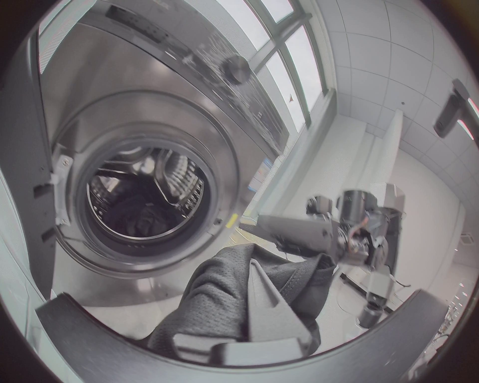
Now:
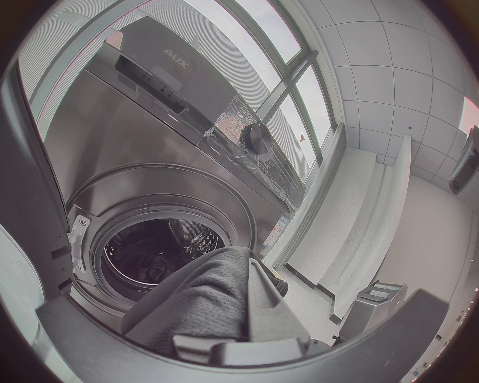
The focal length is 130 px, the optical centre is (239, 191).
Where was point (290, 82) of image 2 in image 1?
[279, 41]
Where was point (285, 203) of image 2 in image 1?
[268, 143]
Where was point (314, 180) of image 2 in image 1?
[302, 144]
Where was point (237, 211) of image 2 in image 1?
[219, 144]
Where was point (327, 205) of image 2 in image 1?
[314, 169]
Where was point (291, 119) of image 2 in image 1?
[279, 78]
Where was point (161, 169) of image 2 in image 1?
[142, 95]
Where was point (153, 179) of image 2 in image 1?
[135, 106]
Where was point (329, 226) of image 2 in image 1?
[316, 189]
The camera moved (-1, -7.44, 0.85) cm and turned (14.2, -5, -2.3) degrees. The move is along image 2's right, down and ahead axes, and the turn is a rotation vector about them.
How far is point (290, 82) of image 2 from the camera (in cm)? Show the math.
Match in image 1: (279, 41)
Lens distortion: too large to triangulate
Depth by eye ~ 96.2 cm
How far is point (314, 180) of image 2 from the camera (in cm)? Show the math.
Match in image 1: (302, 144)
Lens distortion: too large to triangulate
Depth by eye ~ 181.2 cm
